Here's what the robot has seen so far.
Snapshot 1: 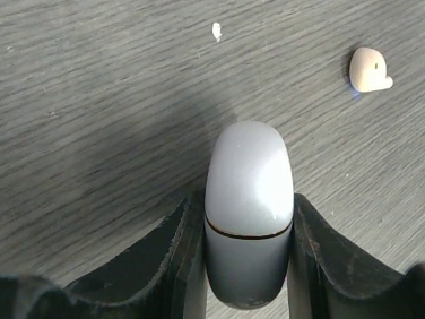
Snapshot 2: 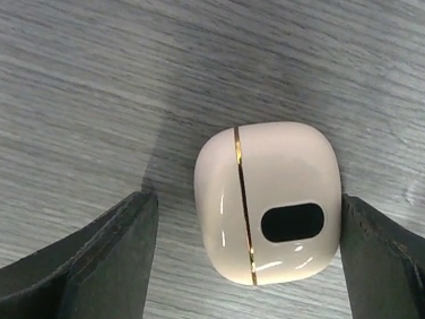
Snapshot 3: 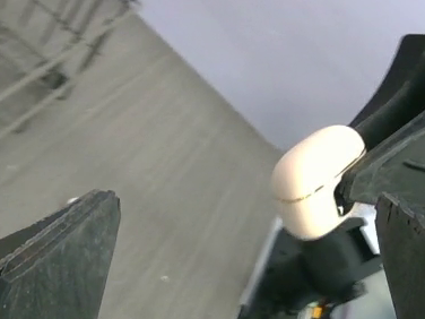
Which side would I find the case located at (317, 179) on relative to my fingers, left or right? right
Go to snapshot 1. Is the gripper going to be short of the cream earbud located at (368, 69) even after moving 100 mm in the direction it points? No.
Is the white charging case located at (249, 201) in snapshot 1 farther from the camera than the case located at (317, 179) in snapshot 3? No.
